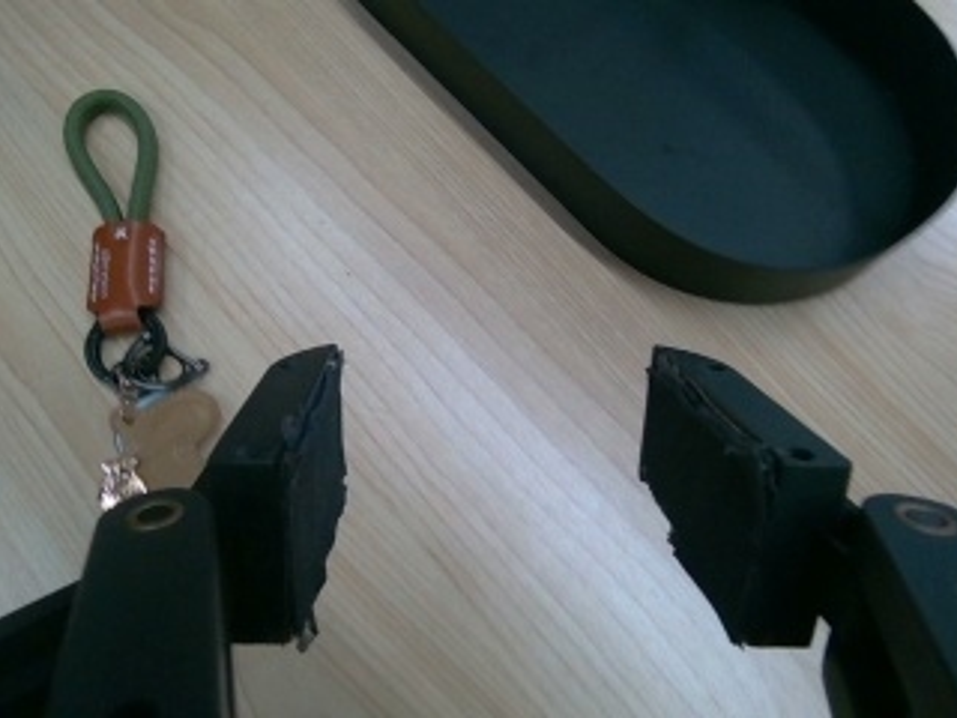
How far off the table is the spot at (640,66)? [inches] ~0.0 in
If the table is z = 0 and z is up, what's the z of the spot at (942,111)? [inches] ~0.8 in
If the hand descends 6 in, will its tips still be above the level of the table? nope
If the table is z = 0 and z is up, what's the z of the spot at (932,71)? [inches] ~0.9 in
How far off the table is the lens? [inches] ~8.4 in
